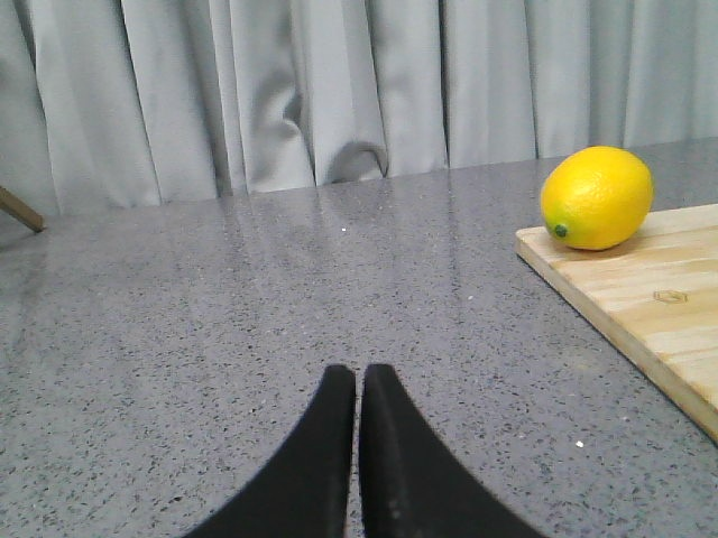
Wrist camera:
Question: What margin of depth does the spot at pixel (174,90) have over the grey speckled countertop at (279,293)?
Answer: 263 mm.

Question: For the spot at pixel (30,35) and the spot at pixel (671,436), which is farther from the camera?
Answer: The spot at pixel (30,35).

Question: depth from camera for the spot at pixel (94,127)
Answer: 686 mm.

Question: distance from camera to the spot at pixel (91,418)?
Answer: 296 mm.

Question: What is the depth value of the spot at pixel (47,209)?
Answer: 728 mm.

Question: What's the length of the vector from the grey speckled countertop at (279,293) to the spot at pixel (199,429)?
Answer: 158 mm.

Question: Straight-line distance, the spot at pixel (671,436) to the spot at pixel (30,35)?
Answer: 751 mm.

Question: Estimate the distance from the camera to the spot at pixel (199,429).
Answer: 276 mm.

